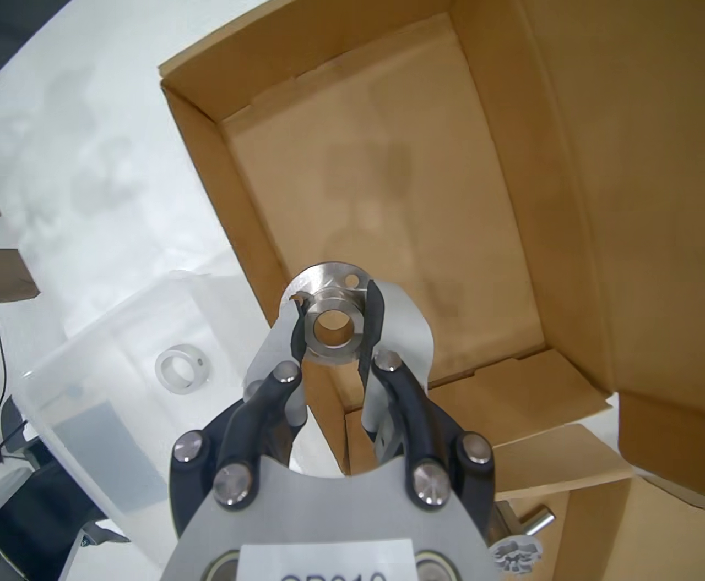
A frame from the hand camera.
Query: Give me the direct distance from the spot at (524, 125) to the metal flanged bushing at (325, 279). Report lengths in cm. Number only.
Result: 16.9
Query: Camera distance of the spot at (353, 420) in cm? Number only.
Result: 26.0
Query: Estimate depth: the spot at (407, 456). Report lengths in cm. Number only.
Result: 6.2
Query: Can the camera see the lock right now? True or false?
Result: false
